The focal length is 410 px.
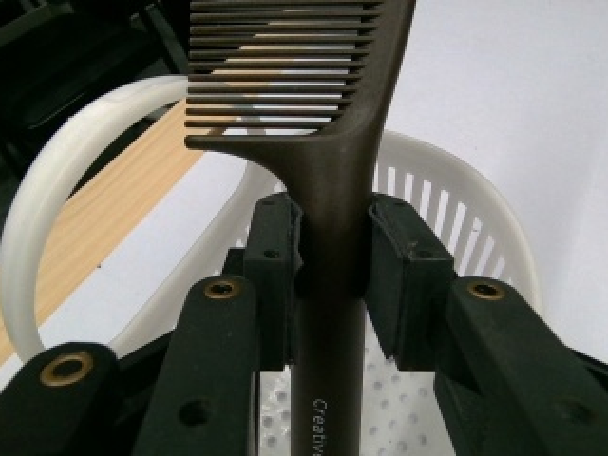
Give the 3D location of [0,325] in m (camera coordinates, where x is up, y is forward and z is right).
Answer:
(-0.061, 0.256, -0.190)

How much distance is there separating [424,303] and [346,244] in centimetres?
2.5

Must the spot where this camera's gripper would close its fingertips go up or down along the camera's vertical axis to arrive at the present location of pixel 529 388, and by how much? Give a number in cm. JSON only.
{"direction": "down", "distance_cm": 1.9}

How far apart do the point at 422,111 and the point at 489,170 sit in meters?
0.07

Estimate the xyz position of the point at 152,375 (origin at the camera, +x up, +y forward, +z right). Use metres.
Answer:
(-0.025, 0.071, -0.026)

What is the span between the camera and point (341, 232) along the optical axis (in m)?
0.10

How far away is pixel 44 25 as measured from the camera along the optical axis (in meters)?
1.11

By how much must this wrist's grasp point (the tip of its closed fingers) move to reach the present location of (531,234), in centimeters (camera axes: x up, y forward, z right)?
(-0.1, 10.3, 10.9)

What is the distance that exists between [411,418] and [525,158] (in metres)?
0.17

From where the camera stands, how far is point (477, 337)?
6.3cm

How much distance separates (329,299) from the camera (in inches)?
3.92

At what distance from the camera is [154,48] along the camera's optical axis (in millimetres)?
1025

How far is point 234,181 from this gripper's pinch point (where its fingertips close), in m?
0.17

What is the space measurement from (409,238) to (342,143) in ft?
0.09

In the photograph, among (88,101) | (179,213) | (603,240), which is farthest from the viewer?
(88,101)

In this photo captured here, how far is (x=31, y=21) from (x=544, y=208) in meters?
1.47

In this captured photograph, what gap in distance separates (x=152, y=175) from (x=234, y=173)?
0.07 meters

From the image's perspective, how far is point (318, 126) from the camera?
0.10 metres

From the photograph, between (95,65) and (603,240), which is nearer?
(603,240)

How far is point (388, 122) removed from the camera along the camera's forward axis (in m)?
0.29

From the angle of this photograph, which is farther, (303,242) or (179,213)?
(179,213)

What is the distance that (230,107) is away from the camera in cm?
9.8

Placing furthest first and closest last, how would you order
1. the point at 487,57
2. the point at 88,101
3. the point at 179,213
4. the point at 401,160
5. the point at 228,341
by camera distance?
the point at 88,101 > the point at 487,57 > the point at 179,213 > the point at 401,160 > the point at 228,341

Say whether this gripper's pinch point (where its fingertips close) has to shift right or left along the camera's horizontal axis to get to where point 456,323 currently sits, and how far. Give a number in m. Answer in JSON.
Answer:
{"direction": "right", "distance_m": 0.017}

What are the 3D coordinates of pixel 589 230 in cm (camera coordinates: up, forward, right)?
(-0.1, 21.1, 14.7)

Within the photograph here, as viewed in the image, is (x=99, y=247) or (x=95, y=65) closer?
(x=99, y=247)

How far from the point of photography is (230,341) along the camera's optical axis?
0.06m
